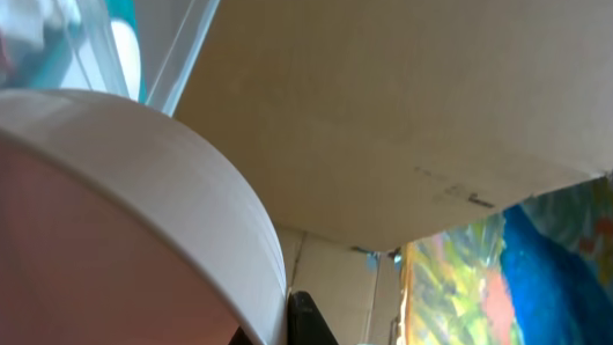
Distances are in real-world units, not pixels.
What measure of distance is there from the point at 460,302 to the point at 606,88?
848 mm

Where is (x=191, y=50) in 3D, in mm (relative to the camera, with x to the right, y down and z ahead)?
(-77, -81, 245)

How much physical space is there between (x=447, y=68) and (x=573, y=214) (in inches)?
40.87

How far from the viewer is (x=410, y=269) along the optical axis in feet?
4.040

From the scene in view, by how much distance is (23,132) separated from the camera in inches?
2.17

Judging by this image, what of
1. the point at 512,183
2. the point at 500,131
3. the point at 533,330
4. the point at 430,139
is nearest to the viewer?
the point at 500,131

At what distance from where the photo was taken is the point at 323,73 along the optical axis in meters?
0.617

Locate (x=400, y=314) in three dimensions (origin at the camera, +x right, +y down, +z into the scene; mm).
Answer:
(294, 445, 1193)

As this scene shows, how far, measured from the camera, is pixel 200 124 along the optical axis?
0.834 metres

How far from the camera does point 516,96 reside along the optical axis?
1.879 feet

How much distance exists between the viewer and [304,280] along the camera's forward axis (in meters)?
1.258

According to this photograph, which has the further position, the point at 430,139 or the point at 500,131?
the point at 430,139

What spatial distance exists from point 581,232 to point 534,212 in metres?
0.146

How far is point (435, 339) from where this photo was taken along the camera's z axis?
1154 millimetres

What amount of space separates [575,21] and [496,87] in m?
0.127

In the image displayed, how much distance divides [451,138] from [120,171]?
0.700 metres

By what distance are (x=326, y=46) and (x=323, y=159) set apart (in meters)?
0.326

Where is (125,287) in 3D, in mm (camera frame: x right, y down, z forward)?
(-61, 39, 122)

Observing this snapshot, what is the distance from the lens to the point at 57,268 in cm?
11.5

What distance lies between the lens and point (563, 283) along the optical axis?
1214mm

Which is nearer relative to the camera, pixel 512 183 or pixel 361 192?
pixel 512 183

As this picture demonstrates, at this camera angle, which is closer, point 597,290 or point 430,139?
point 430,139

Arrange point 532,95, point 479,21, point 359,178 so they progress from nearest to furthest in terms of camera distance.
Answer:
point 479,21
point 532,95
point 359,178
